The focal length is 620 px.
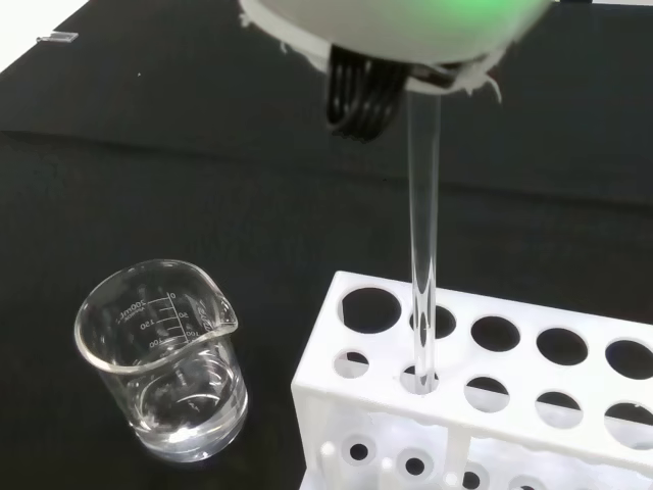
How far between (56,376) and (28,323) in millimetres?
55

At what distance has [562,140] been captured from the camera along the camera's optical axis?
0.526 metres

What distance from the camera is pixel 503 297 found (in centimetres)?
41.2

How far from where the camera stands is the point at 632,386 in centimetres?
26.3

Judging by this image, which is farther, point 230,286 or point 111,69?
point 111,69

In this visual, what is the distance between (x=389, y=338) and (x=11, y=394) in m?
0.247

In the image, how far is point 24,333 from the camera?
1.376 feet

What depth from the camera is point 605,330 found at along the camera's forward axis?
0.930 ft

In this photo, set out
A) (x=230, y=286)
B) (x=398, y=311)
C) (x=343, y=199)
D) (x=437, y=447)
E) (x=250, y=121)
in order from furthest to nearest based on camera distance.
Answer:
(x=250, y=121)
(x=343, y=199)
(x=230, y=286)
(x=437, y=447)
(x=398, y=311)

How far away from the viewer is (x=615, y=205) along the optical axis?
0.466 metres

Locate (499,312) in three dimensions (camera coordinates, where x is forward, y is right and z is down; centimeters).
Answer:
(29.5, 8.0, 3.2)

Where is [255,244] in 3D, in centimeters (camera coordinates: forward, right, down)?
(46.4, -5.5, -0.1)

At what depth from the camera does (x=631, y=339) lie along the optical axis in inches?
11.09

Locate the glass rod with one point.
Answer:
(422, 251)

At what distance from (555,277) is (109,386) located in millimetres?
288

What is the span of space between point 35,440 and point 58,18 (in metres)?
0.597

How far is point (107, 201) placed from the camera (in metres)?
0.512

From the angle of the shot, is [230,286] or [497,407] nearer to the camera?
[497,407]
